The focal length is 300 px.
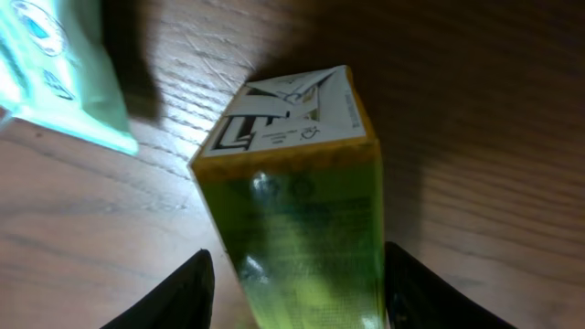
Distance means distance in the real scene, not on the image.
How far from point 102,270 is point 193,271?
0.120 meters

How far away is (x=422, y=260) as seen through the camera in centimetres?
15.2

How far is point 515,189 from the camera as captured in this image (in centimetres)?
12.7

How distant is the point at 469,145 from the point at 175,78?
0.376 feet

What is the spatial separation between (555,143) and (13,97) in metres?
0.190

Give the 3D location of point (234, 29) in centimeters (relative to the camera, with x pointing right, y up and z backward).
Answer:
(-1.8, 4.4, -9.6)

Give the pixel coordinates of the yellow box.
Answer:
(302, 210)

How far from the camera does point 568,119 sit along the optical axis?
11.0 cm

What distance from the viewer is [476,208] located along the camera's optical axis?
13.3 cm

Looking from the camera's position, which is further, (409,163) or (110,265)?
(110,265)

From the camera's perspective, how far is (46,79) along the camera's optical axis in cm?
8.1

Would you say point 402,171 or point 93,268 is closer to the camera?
point 402,171

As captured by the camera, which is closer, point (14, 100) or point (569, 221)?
point (14, 100)

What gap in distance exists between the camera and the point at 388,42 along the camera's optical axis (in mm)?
97

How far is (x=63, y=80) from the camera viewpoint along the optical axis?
0.262ft

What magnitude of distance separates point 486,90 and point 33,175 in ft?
0.617

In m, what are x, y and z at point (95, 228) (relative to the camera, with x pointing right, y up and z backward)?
(-0.096, -0.032, -0.146)

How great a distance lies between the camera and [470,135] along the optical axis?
11.4 cm
